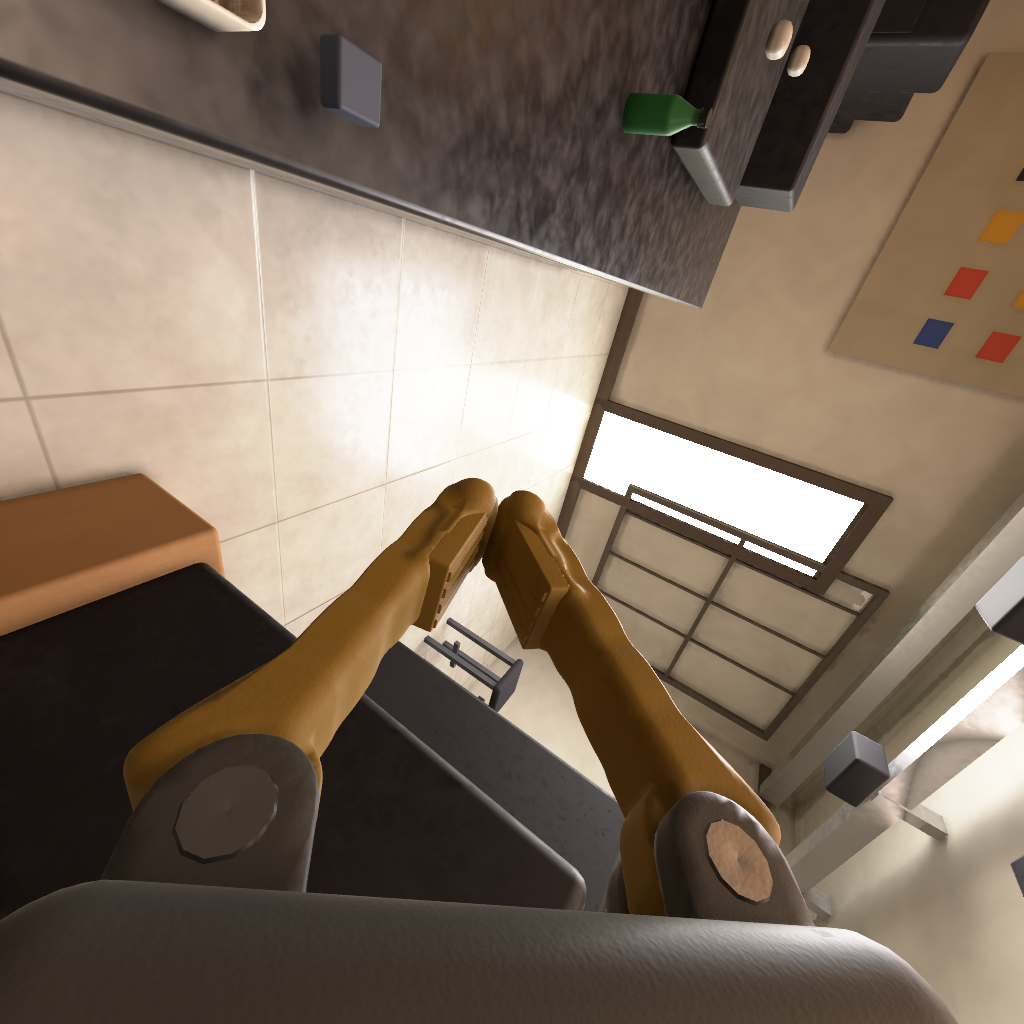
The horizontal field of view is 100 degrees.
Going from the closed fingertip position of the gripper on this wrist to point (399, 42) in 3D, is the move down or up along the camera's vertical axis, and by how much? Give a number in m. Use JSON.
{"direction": "up", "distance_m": 0.513}

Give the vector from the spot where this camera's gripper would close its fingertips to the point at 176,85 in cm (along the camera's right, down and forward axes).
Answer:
(-25.9, -34.1, 20.0)

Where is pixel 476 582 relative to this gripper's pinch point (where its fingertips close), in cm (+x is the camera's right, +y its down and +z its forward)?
(-29.1, 59.0, 343.2)

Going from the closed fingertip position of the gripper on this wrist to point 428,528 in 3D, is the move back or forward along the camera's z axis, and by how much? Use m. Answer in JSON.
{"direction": "back", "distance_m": 0.030}

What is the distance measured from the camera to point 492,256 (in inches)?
80.11

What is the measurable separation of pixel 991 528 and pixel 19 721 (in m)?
4.466

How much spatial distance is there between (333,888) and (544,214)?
3.734ft

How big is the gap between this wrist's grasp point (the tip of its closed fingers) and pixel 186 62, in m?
0.480

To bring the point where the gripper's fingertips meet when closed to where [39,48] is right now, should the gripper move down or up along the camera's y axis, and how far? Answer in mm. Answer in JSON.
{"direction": "up", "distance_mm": 306}

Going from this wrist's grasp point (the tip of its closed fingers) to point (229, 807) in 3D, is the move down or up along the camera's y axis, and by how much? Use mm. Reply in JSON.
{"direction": "down", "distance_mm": 29}

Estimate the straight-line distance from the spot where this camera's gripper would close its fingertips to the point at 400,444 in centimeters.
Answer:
201.0

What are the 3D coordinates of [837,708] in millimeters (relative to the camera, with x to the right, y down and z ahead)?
(2737, 1652, 3567)

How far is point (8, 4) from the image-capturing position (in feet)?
0.860

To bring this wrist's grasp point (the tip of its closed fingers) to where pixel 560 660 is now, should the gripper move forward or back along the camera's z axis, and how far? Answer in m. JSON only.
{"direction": "back", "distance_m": 0.036}

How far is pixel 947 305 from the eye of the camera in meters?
2.741

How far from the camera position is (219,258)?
1.133m

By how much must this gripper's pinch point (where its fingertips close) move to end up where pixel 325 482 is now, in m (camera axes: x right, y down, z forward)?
(-0.765, -0.125, 1.621)

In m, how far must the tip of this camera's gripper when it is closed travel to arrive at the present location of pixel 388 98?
0.592

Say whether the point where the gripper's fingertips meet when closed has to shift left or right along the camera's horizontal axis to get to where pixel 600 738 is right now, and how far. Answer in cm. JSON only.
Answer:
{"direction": "right", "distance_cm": 2.5}

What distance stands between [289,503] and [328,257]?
0.881 m
